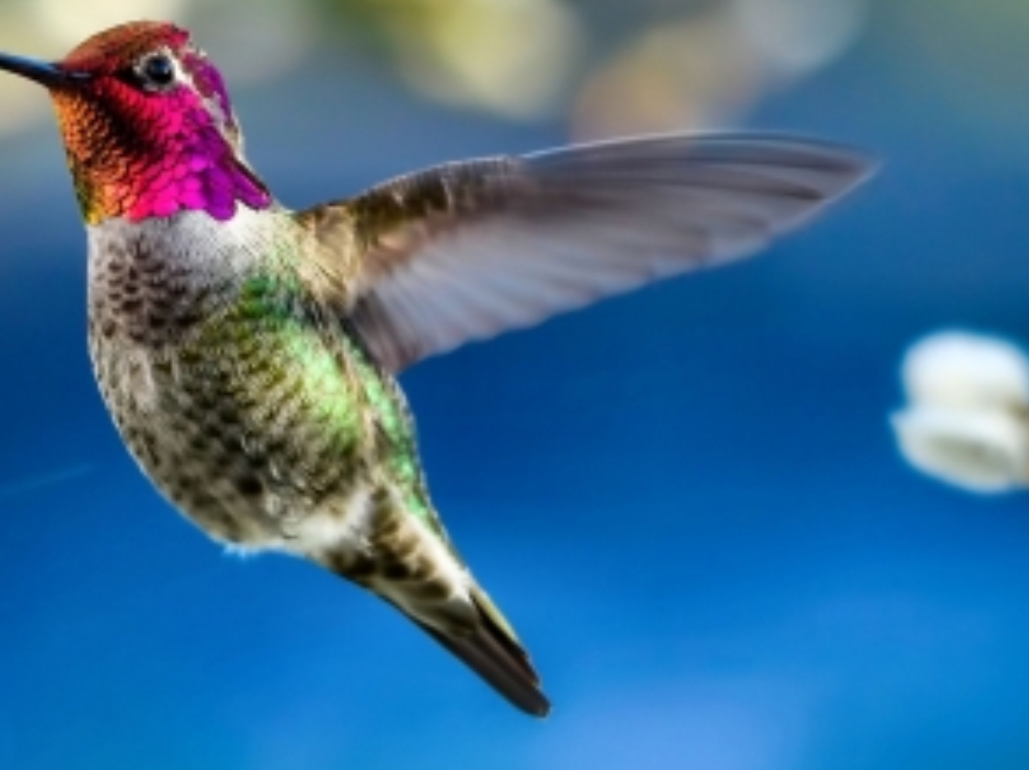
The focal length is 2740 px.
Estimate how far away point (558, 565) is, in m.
0.35
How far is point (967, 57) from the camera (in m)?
0.35
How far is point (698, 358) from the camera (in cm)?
34.8
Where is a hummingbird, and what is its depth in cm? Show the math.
Pixel: (355, 302)
Edge pixels: (89, 309), (866, 176)
Span in the image = sqrt((866 - 89)^2 + (309 - 176)^2) = 788 px
Real span ≈ 8.8 cm
Depth = focal length * real span / span in the image = 2740 * 8.8 / 788 = 30.6 cm
